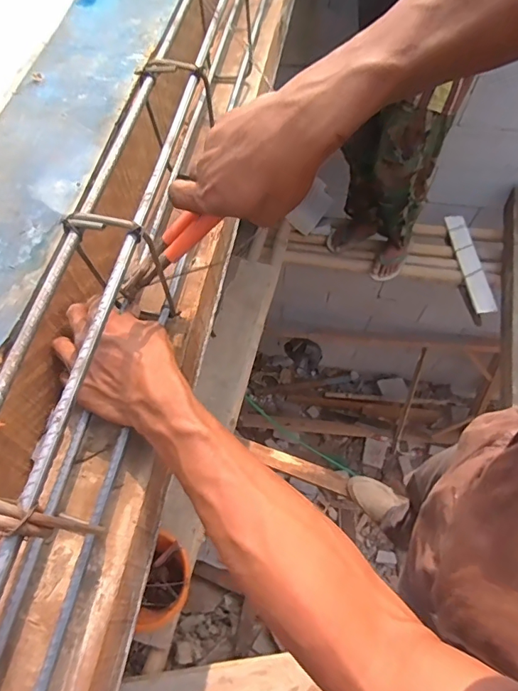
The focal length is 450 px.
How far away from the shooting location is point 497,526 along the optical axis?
0.38m

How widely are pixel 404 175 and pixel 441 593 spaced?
1.35m

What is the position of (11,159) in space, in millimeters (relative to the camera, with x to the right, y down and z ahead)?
(-267, -199, 456)

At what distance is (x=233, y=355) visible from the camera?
1.67 meters

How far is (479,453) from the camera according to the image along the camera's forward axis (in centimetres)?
54.8

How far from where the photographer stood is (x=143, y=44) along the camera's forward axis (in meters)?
0.57

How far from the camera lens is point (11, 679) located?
313 mm

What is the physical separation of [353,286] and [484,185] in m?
0.87

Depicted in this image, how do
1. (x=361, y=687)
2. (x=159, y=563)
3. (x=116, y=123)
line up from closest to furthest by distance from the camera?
1. (x=361, y=687)
2. (x=116, y=123)
3. (x=159, y=563)

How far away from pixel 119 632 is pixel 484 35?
19.79 inches

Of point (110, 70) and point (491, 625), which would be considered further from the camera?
point (110, 70)

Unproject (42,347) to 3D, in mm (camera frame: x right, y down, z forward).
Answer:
(-204, 3, 399)

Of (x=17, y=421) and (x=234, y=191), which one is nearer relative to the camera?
(x=234, y=191)

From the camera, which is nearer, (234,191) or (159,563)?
(234,191)

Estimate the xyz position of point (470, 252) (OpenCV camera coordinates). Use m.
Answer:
(0.853, -0.378, 1.919)

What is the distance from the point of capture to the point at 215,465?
1.095ft

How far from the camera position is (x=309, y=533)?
31.6cm

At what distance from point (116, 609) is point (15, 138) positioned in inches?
19.06

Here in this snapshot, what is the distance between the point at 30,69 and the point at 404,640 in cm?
68.5

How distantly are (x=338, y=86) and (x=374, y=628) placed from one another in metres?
0.34

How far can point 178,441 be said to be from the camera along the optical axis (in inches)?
13.62

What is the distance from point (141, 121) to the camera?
539mm

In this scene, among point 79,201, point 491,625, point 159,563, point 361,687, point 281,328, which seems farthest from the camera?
point 281,328
